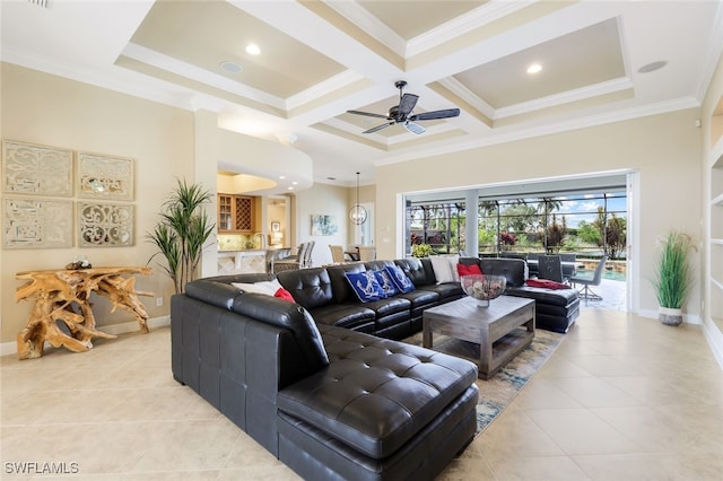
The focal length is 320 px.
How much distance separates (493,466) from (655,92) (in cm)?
511

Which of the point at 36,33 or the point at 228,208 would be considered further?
the point at 228,208

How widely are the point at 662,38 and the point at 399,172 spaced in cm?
507

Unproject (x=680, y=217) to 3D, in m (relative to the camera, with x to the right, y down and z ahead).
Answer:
(4.51, -0.33, 4.54)

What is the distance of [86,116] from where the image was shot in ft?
12.4

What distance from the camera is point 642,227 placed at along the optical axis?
4.82 metres

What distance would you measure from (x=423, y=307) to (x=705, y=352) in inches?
113

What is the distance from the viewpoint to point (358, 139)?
6.56m

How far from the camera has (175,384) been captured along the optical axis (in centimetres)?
263

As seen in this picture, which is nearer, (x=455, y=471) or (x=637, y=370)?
(x=455, y=471)

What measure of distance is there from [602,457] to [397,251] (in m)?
6.11

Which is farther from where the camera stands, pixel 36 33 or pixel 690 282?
pixel 690 282

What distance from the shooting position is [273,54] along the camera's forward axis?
12.5 feet

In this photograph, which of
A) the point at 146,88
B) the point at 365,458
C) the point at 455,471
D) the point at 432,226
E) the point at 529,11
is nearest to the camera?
the point at 365,458

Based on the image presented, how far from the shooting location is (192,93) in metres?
4.32

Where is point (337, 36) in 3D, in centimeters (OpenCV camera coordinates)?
(-23, -193, 304)

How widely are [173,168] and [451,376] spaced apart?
451cm

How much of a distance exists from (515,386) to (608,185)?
7.33 m

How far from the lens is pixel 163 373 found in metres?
2.85

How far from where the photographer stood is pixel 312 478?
1.48 m

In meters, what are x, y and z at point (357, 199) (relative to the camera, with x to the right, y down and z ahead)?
(-0.14, -1.48, 11.55)

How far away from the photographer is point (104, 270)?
352cm

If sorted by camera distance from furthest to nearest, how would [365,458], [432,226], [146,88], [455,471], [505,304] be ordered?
[432,226] > [146,88] > [505,304] > [455,471] > [365,458]
